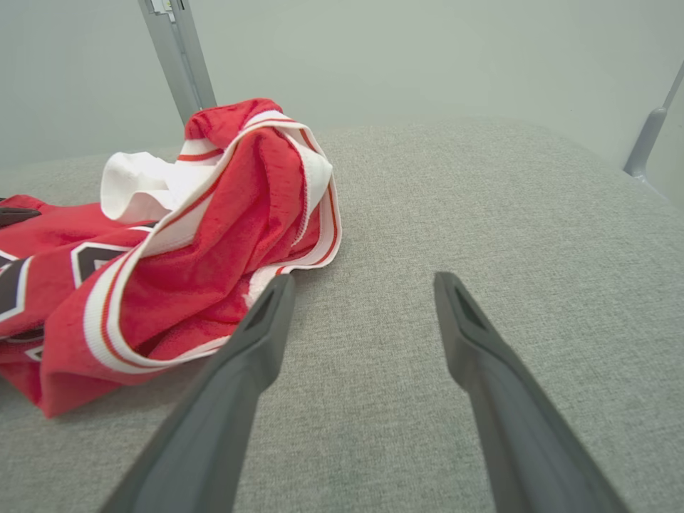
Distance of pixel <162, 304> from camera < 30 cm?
Yep
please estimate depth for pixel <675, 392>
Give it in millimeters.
156
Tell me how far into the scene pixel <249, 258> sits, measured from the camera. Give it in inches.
7
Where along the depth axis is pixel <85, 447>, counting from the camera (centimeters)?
15
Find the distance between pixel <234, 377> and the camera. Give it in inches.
3
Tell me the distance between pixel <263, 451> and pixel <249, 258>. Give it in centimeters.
8
